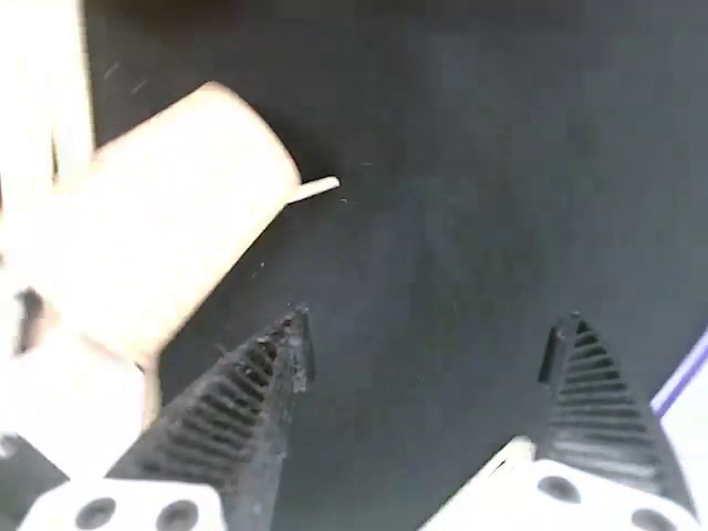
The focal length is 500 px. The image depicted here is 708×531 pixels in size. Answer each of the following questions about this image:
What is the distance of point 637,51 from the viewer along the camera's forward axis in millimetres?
268

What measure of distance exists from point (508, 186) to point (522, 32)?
7.5 cm

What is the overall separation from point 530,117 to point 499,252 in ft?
0.235

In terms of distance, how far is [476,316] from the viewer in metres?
0.282

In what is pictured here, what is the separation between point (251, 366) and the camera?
0.353ft

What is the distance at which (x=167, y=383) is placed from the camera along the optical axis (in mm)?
241

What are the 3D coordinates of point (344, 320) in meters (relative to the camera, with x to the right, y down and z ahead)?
(-0.001, 0.032, 0.259)

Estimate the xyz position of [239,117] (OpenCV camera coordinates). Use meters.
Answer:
(-0.042, -0.054, 0.195)

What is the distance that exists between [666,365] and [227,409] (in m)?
0.348

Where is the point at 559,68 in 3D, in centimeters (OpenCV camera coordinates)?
(10.8, -9.7, 25.7)

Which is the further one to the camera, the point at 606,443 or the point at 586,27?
the point at 586,27

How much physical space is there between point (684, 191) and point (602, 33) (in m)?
0.115

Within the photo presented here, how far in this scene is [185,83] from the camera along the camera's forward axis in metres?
0.208

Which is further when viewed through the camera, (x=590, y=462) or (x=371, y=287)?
(x=371, y=287)

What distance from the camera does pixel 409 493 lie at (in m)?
0.306

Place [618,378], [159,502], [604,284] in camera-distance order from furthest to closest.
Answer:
[604,284] → [618,378] → [159,502]

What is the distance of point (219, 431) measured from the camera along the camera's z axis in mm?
91

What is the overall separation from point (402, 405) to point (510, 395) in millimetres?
72

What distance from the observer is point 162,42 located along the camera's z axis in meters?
0.202

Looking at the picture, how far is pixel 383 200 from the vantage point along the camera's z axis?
24.7 centimetres

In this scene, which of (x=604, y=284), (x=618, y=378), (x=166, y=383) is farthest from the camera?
(x=604, y=284)

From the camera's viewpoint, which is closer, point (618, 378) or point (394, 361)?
point (618, 378)

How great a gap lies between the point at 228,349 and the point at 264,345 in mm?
139
